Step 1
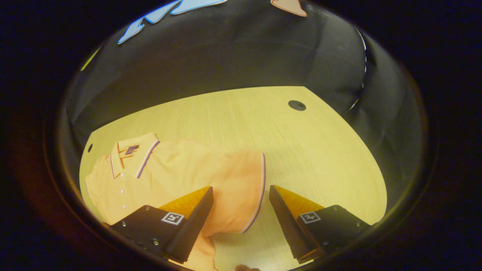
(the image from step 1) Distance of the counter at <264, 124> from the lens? Approximately 265 millimeters
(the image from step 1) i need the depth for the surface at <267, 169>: Approximately 189 millimeters
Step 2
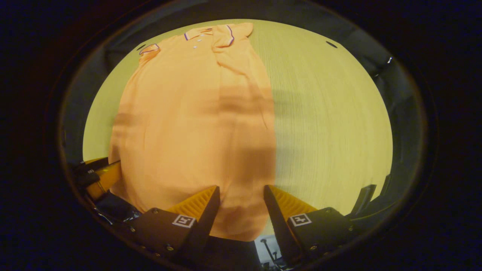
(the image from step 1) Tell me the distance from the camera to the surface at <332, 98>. Approximately 381 millimeters
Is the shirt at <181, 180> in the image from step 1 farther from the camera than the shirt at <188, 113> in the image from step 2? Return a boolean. True
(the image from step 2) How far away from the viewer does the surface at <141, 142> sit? Approximately 138 millimeters
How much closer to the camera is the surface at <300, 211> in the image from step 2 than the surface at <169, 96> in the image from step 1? 275 millimeters
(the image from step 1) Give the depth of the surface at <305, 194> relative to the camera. Approximately 151 millimeters
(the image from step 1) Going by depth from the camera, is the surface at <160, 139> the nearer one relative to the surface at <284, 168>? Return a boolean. False
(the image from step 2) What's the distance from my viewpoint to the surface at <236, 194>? Approximately 131 millimeters
